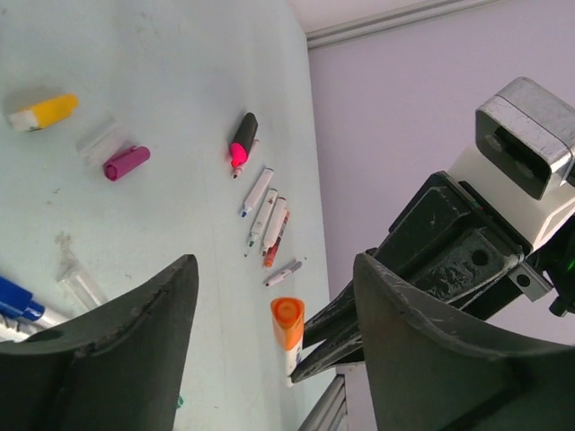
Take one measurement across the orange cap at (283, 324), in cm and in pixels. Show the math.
Actual size ≈ 1.2 cm
Endpoints: (273, 324), (303, 324)
Size in pixels = 303 − 273 = 30 px
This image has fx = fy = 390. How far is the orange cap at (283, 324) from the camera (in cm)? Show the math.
Distance from the camera = focal length × actual size / size in pixels = 390 × 1.2 / 30 = 15.6 cm
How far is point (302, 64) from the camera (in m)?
0.758
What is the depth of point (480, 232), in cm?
18.0
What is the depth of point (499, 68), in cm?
72.7
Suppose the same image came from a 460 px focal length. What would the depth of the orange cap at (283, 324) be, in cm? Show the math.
Distance from the camera = focal length × actual size / size in pixels = 460 × 1.2 / 30 = 18.4 cm
